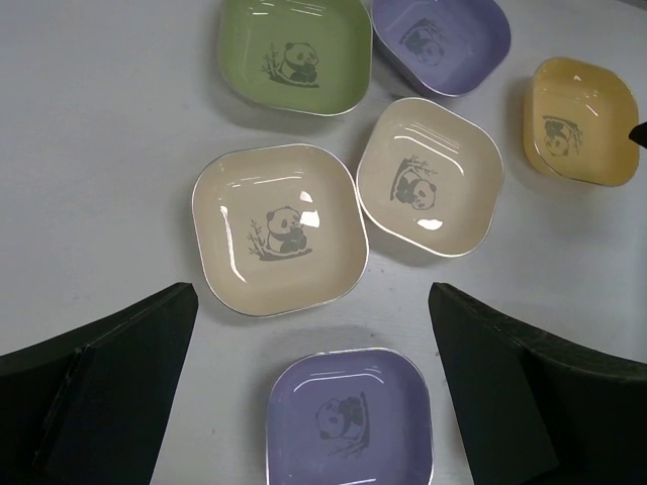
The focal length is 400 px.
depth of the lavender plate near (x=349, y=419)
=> 356 millimetres
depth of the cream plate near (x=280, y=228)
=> 369 millimetres
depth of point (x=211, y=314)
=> 344 millimetres
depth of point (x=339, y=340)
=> 367 millimetres
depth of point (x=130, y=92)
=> 356 millimetres
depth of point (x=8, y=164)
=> 325 millimetres
